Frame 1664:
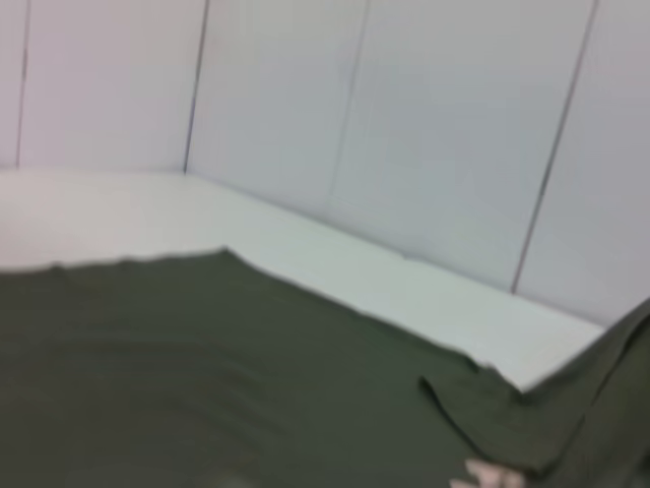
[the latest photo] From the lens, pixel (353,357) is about 594 mm away.
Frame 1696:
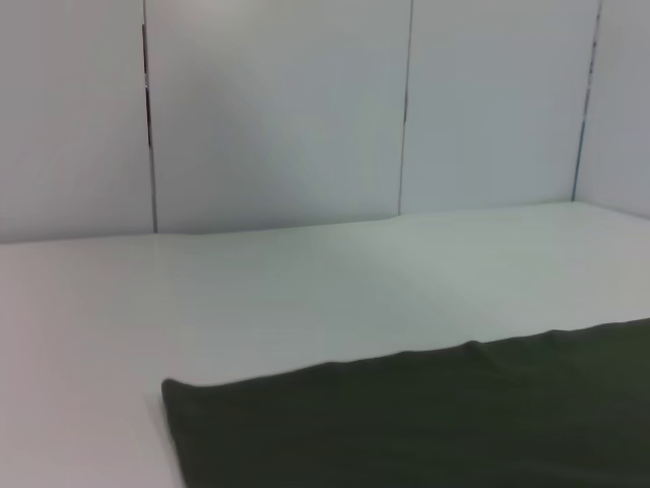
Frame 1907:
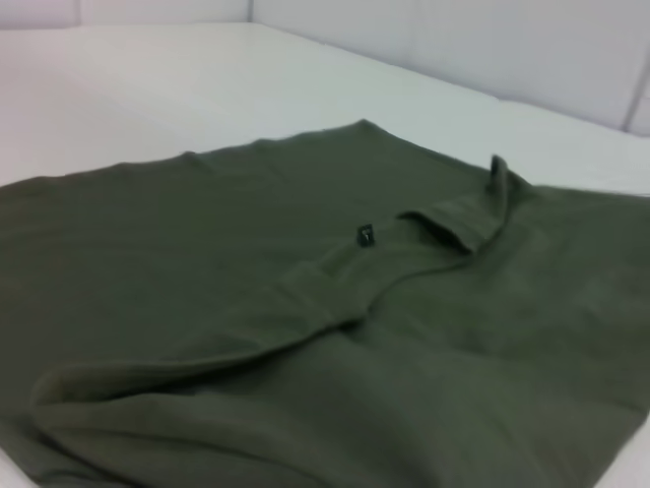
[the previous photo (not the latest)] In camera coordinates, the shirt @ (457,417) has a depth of 431 mm.
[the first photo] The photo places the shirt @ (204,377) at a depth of 504 mm.
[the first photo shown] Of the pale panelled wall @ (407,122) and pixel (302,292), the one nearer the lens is pixel (302,292).
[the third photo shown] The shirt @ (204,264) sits 395 mm from the camera.
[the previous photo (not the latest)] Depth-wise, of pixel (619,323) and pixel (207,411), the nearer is pixel (207,411).
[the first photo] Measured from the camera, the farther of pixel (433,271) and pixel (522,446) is pixel (433,271).
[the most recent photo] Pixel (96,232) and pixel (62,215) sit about 35 mm from each other.
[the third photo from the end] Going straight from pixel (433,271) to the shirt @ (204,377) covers 577 mm.
